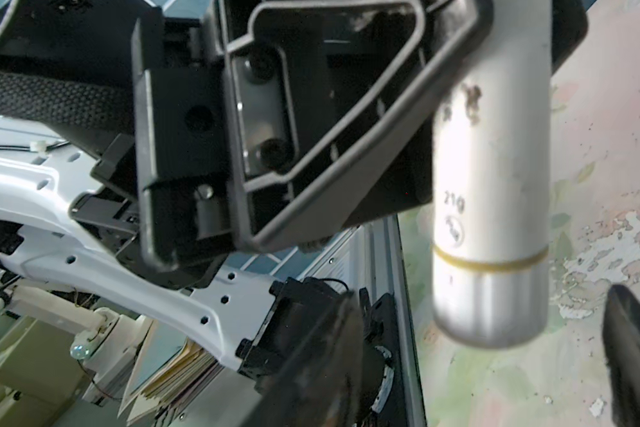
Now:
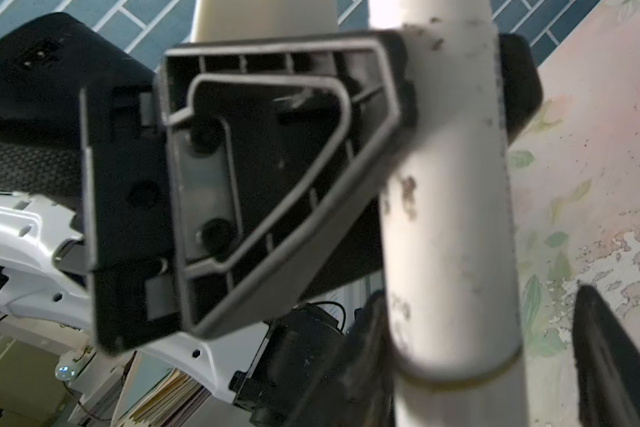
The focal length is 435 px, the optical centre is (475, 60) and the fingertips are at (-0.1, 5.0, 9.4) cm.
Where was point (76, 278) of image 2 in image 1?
[94, 229]
